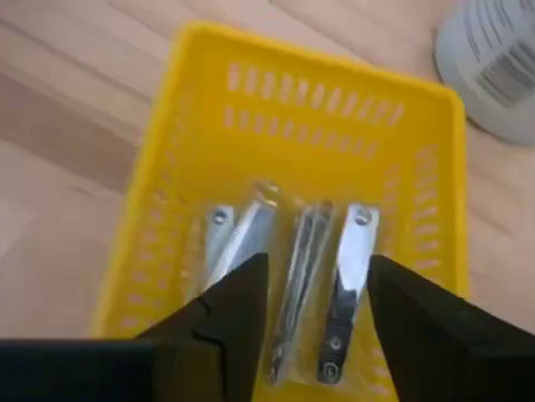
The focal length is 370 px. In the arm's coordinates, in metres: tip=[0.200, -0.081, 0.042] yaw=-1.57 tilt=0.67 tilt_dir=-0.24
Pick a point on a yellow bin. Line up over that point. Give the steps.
Yellow bin: pixel (177, 169)
Spot straight below the gripper: (294, 280)
Error right in the image ≈ -0.050 m
Error up in the image ≈ 0.039 m
Image right, in the arm's axes = (cos(yaw), sin(yaw)) = (cos(-1.57), sin(-1.57)) = (0.001, -1.000)
Image up, in the arm's axes = (-sin(yaw), cos(yaw)) = (1.000, 0.001)
Move = error right × image right + error up × image up = -0.050 × (0.001, -1.000) + 0.039 × (1.000, 0.001) = (0.039, 0.050) m
Goal = tip + move = (0.200, -0.081) + (0.039, 0.050) = (0.239, -0.031) m
Length of the move = √(0.039² + 0.050²) = 0.063 m
Lined up before moving (within 0.02 m)? 0.063 ≥ 0.02, so no
